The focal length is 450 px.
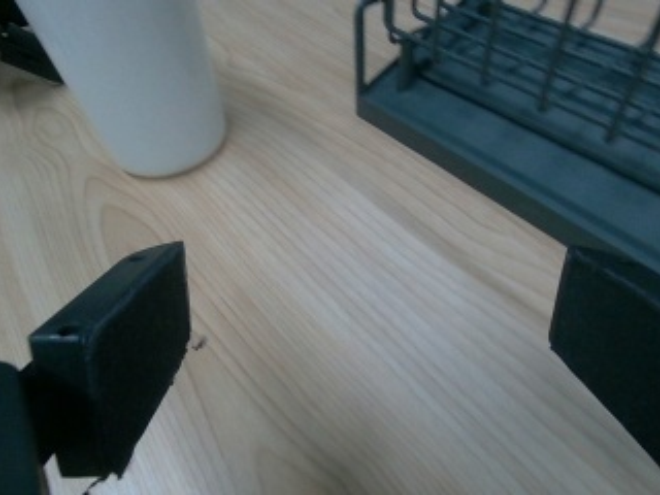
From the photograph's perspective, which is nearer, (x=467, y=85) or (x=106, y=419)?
(x=106, y=419)

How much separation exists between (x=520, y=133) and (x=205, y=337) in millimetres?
164

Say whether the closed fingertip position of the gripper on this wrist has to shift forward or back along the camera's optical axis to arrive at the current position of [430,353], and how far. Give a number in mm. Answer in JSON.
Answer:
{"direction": "forward", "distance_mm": 47}

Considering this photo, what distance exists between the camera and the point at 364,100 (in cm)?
24.7

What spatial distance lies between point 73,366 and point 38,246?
182mm

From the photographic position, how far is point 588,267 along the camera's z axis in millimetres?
82

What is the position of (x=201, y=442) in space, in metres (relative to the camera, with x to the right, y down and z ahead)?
(-0.042, 0.063, 0.145)

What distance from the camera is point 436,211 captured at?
20.5 centimetres

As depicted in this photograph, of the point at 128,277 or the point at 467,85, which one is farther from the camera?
the point at 467,85

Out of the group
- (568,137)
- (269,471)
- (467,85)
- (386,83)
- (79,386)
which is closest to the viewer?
(79,386)

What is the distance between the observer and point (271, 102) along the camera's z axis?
0.28 metres

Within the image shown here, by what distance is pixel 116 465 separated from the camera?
6.7 centimetres

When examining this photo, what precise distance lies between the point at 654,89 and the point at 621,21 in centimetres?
13.8

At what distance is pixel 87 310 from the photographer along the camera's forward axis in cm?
6.6

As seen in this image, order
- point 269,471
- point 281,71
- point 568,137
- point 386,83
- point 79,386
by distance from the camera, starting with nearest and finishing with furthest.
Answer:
point 79,386 → point 269,471 → point 568,137 → point 386,83 → point 281,71

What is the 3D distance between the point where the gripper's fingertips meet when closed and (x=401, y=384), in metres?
0.06

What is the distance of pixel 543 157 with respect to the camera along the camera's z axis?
0.642ft

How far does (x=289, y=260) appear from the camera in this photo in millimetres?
192

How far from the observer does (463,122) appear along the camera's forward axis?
0.22 meters

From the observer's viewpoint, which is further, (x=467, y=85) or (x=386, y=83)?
(x=386, y=83)

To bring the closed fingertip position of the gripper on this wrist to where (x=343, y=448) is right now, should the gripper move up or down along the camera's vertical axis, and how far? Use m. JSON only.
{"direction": "down", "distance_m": 0.057}

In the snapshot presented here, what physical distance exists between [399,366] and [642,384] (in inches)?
3.60

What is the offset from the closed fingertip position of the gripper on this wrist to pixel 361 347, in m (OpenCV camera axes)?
(0.004, 0.030, 0.050)

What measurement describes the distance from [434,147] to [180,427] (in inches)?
6.50

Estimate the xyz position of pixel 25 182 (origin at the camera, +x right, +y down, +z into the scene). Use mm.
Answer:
(-166, -36, 242)

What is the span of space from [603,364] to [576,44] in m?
0.22

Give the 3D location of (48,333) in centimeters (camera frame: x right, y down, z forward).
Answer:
(-3.8, 1.2, 6.0)
